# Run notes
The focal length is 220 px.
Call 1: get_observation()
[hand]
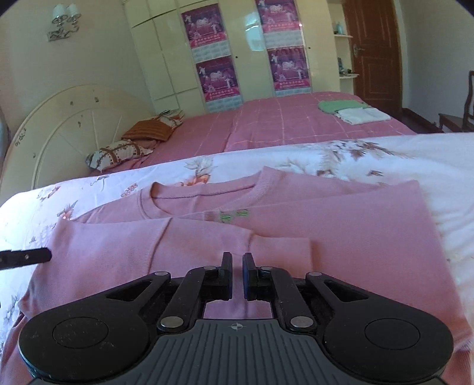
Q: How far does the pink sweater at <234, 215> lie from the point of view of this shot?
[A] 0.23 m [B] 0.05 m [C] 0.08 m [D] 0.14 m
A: A
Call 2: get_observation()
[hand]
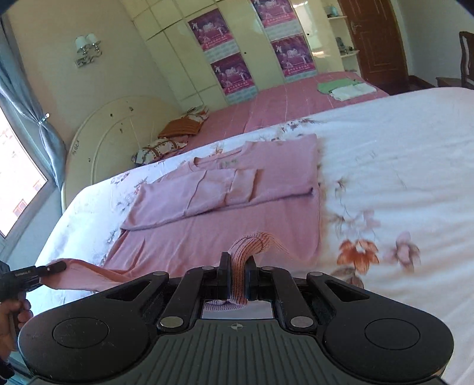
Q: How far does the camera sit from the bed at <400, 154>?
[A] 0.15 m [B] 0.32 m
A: B
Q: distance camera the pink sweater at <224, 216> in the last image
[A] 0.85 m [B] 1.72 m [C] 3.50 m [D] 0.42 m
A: D
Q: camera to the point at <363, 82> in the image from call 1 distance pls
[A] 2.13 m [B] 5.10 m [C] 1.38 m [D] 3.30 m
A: A
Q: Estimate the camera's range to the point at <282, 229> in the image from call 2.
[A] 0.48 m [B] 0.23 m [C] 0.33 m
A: C
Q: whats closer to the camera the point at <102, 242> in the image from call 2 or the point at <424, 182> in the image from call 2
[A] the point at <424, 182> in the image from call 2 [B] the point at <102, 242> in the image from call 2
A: A
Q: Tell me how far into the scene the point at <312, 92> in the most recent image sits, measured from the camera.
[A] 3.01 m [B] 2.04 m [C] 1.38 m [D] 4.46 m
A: C
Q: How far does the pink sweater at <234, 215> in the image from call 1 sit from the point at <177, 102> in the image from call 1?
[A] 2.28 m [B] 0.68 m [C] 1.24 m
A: A
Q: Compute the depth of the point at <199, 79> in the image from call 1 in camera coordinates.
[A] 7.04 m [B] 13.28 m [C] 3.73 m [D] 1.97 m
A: D
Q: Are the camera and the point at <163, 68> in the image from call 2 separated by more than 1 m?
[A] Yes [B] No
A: A
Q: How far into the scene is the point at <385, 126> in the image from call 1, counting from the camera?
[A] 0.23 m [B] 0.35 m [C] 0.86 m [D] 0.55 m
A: C
